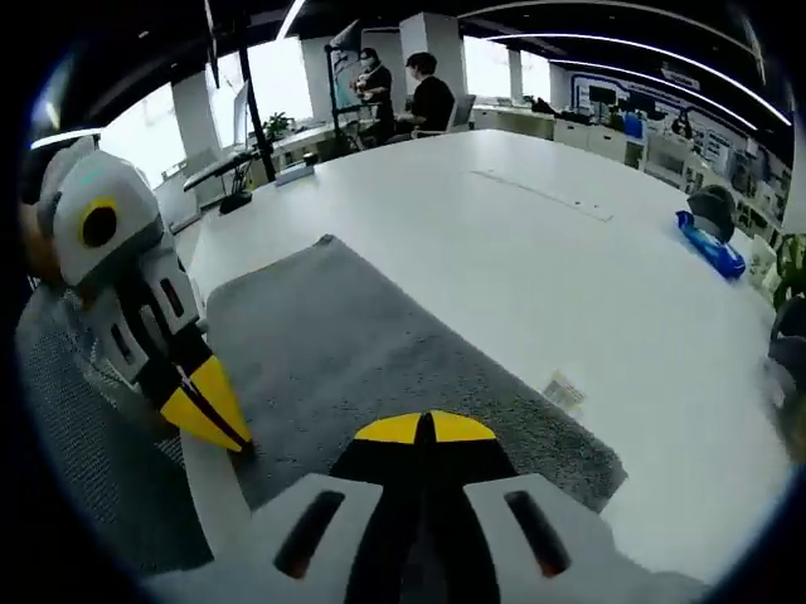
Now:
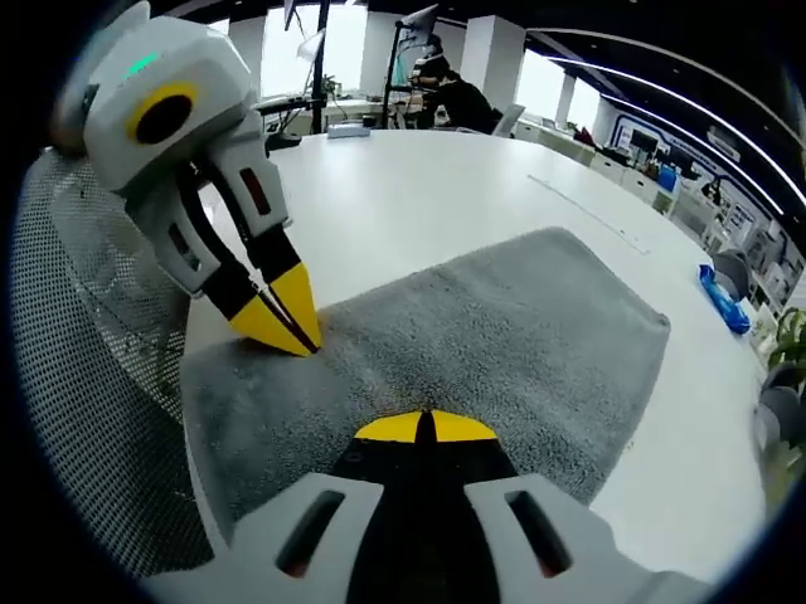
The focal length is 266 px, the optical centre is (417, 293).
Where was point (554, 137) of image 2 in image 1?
[513, 115]
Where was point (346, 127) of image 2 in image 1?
[292, 170]
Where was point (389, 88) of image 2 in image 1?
[336, 112]
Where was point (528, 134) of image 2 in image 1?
[485, 118]
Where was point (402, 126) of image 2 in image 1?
[359, 145]
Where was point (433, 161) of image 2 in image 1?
[371, 186]
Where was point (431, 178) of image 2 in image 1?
[365, 208]
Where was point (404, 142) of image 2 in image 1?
[347, 171]
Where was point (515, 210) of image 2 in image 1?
[448, 219]
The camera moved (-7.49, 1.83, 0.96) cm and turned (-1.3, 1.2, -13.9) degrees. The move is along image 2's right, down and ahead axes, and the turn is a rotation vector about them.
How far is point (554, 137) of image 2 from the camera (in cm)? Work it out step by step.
In image 1: (513, 115)
Lens distortion: too large to triangulate
Depth by eye ~ 241.9 cm
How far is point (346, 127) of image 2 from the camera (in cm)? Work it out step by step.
In image 1: (292, 170)
Lens distortion: too large to triangulate
Depth by eye ~ 58.0 cm
